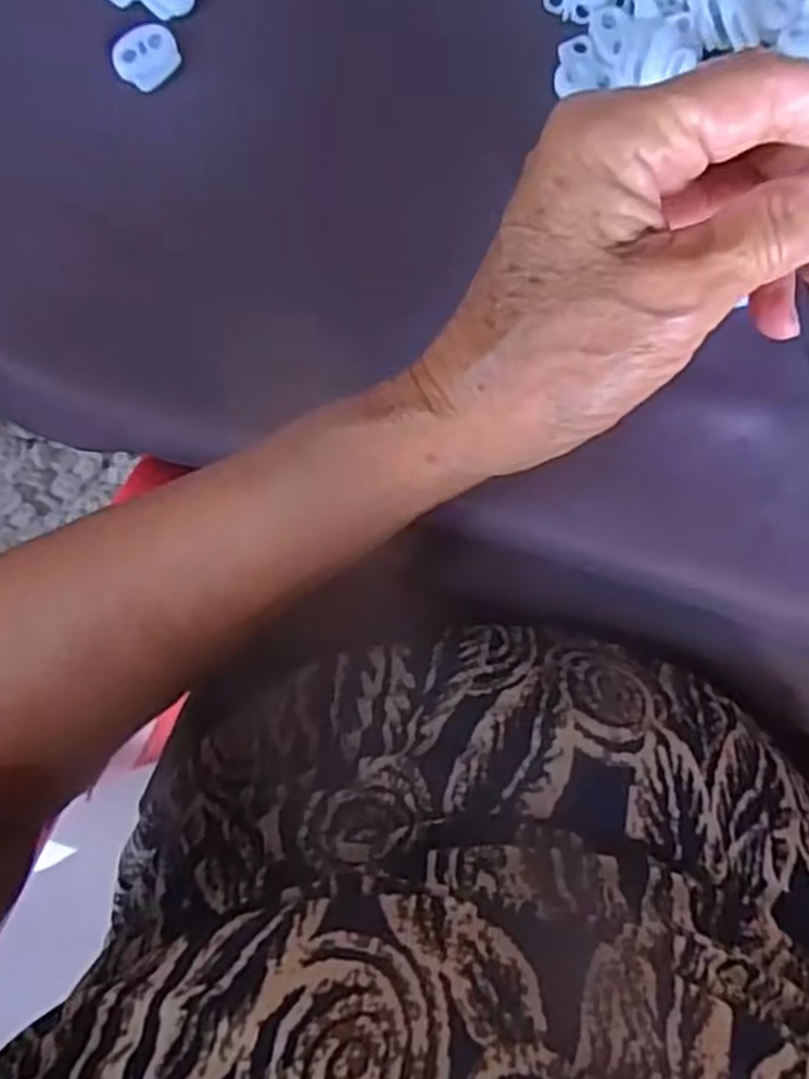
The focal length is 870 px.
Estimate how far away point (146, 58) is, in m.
0.300
